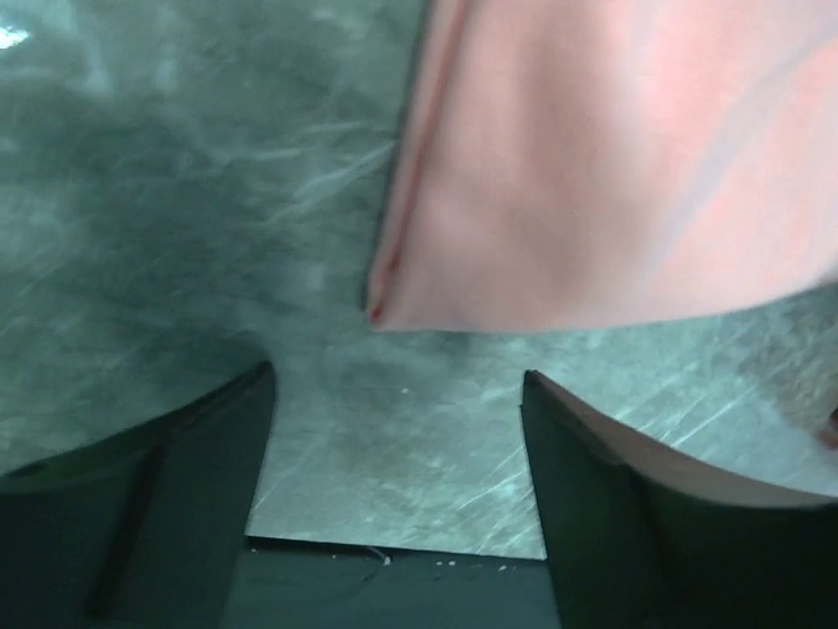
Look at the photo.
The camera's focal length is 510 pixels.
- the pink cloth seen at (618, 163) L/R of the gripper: right
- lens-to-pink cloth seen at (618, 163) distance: 135 millimetres
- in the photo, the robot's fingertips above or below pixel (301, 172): below
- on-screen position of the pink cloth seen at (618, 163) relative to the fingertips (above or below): above
